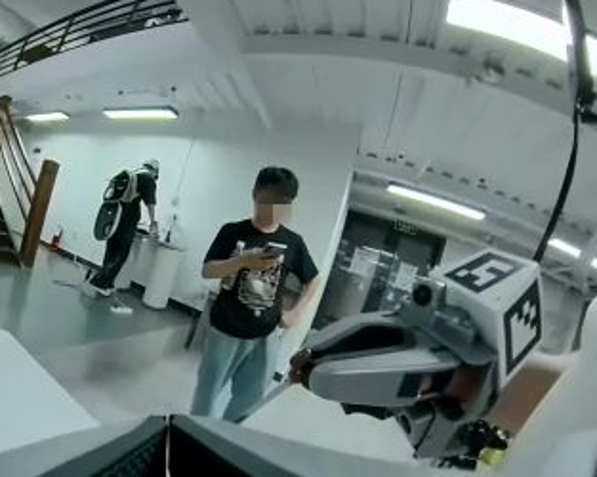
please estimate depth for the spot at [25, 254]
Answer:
roughly 225.1 cm
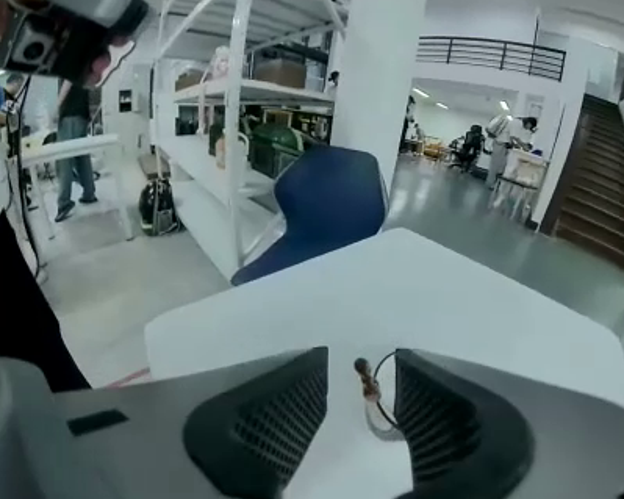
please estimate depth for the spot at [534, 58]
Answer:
roughly 289.7 cm
